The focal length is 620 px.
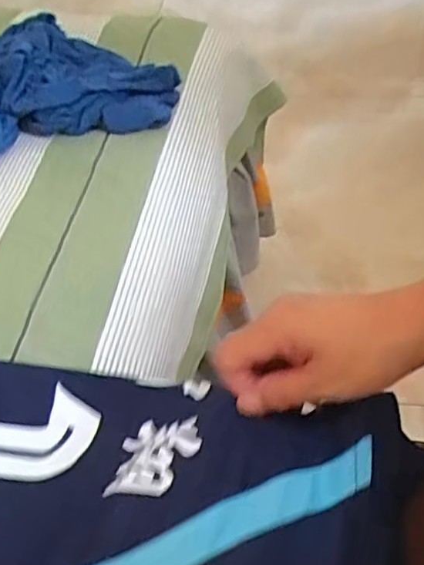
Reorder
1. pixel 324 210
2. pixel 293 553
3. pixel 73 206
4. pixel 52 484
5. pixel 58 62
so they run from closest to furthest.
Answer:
pixel 293 553, pixel 52 484, pixel 73 206, pixel 58 62, pixel 324 210

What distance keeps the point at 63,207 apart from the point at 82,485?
0.26 meters

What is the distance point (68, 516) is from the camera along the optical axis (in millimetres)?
355

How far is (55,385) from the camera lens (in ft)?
1.36

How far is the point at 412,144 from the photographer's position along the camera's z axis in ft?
4.29

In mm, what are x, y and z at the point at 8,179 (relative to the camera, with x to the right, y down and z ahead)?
(-189, -95, 588)

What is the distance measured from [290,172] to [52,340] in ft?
2.92

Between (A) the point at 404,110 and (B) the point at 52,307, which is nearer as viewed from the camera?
(B) the point at 52,307

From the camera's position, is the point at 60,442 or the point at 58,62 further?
the point at 58,62

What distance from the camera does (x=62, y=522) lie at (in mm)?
353

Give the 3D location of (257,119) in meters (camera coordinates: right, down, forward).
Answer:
(0.062, -0.218, 0.835)

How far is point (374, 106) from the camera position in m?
1.36

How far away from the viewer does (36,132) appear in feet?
2.06

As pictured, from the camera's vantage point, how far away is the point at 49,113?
1.981ft

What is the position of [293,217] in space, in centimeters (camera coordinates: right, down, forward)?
(16.0, -12.7, 121.7)

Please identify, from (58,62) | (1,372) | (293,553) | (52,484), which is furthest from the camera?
(58,62)

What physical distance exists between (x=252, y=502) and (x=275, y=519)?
0.01 meters

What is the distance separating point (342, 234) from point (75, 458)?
2.881 ft

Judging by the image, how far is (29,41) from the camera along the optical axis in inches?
24.32

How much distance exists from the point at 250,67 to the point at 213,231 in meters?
0.25

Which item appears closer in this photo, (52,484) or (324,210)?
(52,484)

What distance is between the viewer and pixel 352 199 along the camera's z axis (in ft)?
4.09

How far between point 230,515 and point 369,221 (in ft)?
3.21
